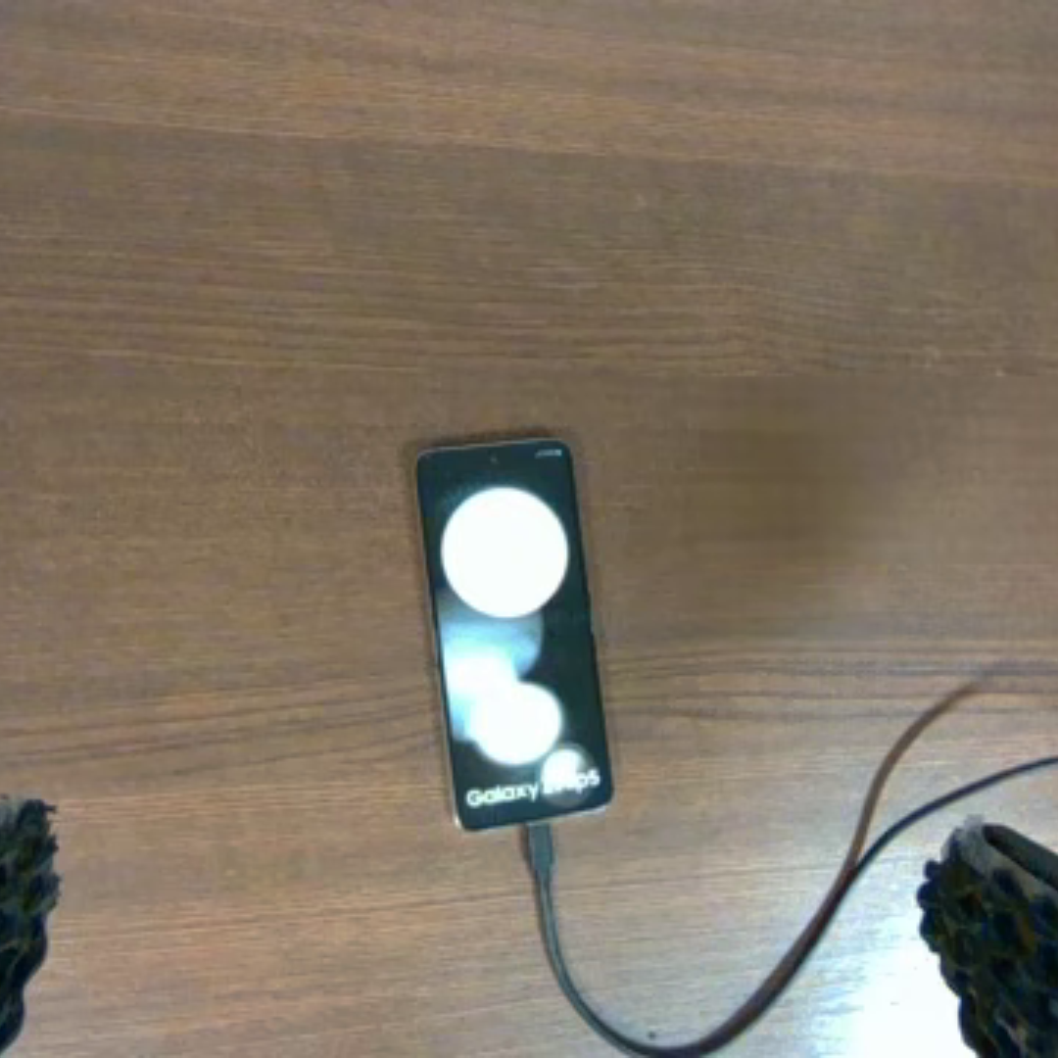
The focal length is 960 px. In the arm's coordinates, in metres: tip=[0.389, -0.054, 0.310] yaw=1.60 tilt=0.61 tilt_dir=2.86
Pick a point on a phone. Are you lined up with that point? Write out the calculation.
Phone: pixel (506, 571)
Going straight down, the gripper lands at: (349, 694)
Gap right in the picture ≈ 0.067 m
Gap up in the picture ≈ 0.054 m
Picture right, in the arm's axes = (cos(yaw), sin(yaw)) = (cos(1.60), sin(1.60)) = (-0.029, 1.000)
Picture up, in the arm's axes = (-sin(yaw), cos(yaw)) = (-1.000, -0.029)
Move = gap right * picture right + gap up * picture up = 0.067 * (-0.029, 1.000) + 0.054 * (-1.000, -0.029) = (-0.056, 0.065) m
New position = tip + move = (0.389, -0.054) + (-0.056, 0.065) = (0.333, 0.011) m
Distance to move = sqrt((-0.056)^2 + 0.065^2) = 0.086 m
Lined up (within 0.02 m)? 0.086 >= 0.02, so no
